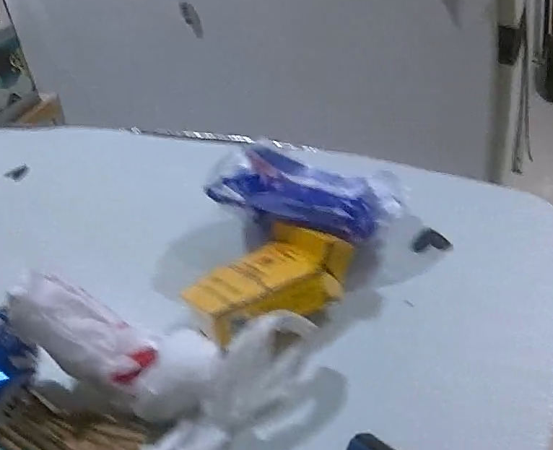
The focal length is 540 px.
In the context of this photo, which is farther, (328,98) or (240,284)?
(328,98)

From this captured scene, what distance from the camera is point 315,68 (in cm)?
100.5

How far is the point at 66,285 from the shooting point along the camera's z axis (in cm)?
27.6

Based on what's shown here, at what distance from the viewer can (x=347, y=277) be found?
1.143 ft

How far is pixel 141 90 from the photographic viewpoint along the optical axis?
1.223 meters

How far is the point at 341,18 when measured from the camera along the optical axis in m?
0.917

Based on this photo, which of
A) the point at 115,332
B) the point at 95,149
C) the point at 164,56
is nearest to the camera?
the point at 115,332

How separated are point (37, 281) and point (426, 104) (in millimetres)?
840

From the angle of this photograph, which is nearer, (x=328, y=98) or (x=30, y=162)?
(x=30, y=162)

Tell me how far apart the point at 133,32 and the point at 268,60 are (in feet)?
1.062

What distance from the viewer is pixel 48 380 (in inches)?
12.08

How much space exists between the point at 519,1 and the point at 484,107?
8.23 inches

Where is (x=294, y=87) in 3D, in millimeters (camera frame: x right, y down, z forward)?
(43, -274, 1051)

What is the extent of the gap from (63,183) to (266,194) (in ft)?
0.789

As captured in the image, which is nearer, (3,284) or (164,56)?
(3,284)

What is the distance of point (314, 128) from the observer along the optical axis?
1.095m

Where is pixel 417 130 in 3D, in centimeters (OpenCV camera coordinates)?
(27.2, -18.4, 99.5)

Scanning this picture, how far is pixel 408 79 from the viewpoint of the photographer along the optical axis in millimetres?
937

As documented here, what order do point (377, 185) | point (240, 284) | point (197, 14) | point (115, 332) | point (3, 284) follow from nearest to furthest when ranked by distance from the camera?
1. point (115, 332)
2. point (240, 284)
3. point (377, 185)
4. point (3, 284)
5. point (197, 14)

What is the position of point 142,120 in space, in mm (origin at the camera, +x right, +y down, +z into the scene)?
(-322, -262, 1284)

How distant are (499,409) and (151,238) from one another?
0.911 feet

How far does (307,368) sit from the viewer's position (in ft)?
0.967

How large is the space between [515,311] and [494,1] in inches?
26.38
